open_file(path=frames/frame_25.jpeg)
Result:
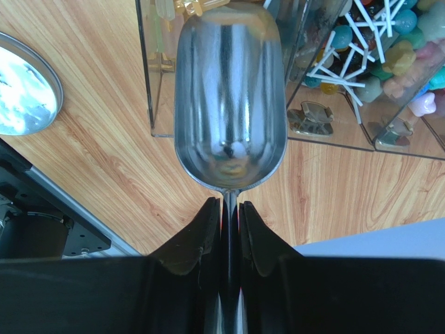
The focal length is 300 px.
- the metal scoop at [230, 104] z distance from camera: 0.109 meters
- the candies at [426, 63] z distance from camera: 0.189 meters
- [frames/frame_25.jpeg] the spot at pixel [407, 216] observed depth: 0.459 meters
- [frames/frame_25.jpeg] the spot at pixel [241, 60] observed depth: 0.109 meters
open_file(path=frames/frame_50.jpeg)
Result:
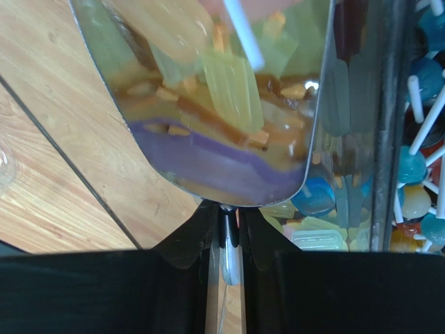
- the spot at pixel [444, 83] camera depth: 0.087 meters
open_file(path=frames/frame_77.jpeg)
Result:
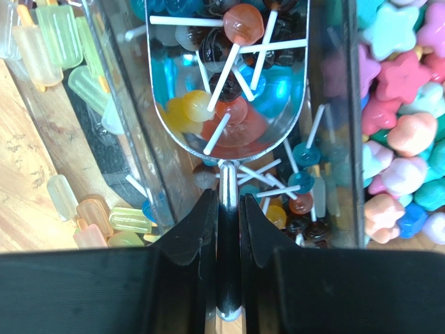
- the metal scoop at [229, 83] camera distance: 0.122 meters
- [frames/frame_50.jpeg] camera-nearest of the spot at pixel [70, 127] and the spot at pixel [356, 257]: the spot at pixel [356, 257]
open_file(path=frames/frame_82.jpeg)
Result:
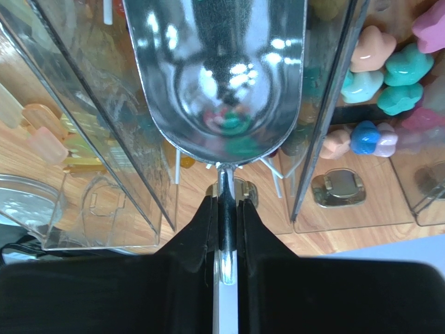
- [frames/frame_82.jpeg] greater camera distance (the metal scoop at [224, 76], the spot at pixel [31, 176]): the spot at pixel [31, 176]
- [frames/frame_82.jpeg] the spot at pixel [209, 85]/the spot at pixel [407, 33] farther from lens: the spot at pixel [407, 33]
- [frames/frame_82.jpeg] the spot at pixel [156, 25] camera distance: 0.103 meters
